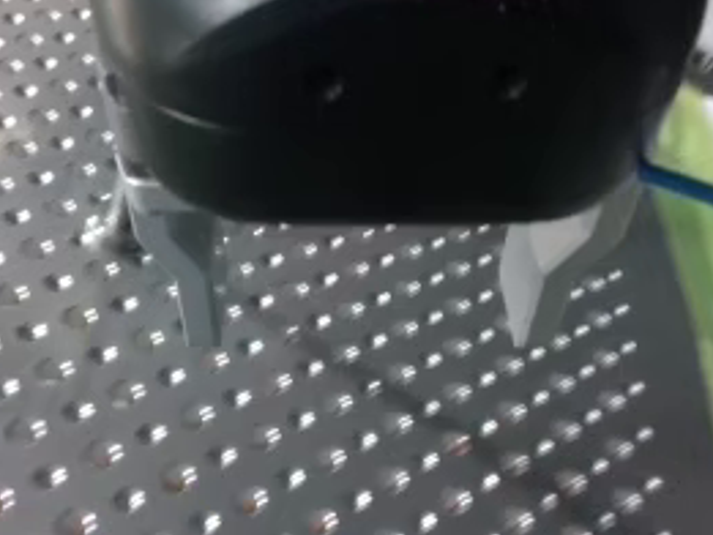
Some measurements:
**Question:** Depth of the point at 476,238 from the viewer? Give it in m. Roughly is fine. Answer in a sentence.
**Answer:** From where the picture was taken, the point at 476,238 is about 0.33 m away.

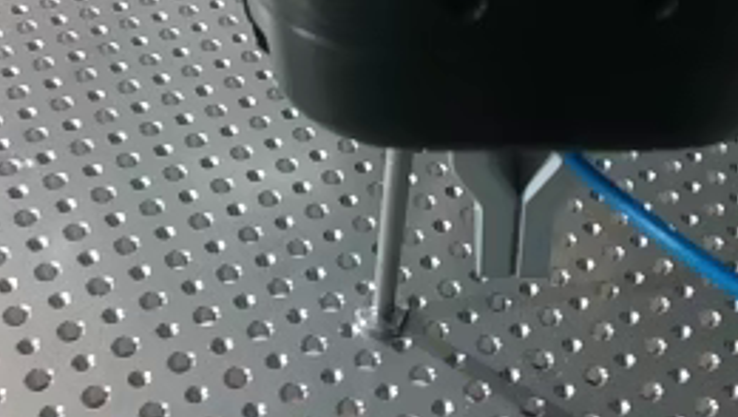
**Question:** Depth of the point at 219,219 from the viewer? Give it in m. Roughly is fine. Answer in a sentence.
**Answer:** From where the picture was taken, the point at 219,219 is about 0.34 m away.

